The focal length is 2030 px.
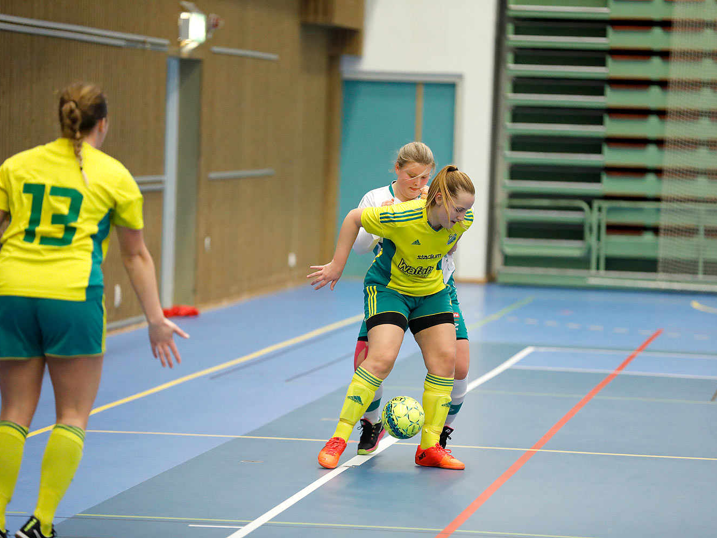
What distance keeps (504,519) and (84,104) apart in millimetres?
2711

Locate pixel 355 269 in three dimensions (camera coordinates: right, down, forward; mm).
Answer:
(-39, 4, 29642)

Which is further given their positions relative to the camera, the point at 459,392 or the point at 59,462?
the point at 459,392

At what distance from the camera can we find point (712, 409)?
13474 millimetres

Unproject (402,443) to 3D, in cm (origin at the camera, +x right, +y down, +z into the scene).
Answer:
(24, 96, 1119)

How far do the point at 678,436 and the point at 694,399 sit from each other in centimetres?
234

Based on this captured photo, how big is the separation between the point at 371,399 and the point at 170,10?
35.6ft

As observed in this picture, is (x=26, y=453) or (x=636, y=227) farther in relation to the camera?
(x=636, y=227)

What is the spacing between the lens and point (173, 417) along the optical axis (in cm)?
1239

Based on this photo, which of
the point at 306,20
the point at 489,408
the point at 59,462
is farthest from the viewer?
the point at 306,20

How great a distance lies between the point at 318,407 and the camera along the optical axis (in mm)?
13065

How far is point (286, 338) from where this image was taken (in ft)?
62.0

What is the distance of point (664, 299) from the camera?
26.7 metres

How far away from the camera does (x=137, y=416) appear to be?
12425 millimetres

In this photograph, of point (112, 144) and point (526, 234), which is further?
point (526, 234)

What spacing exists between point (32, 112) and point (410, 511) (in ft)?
26.0

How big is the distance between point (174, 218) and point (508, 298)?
6191 mm

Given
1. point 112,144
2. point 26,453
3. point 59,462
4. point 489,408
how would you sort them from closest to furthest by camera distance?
point 59,462
point 26,453
point 489,408
point 112,144

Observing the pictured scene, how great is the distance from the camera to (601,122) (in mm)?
29989

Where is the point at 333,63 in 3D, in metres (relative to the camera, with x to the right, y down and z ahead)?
(-0.36, -2.98, 29.47)

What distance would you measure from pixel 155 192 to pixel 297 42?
6936 millimetres

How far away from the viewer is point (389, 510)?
866 cm

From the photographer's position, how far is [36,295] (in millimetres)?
6790
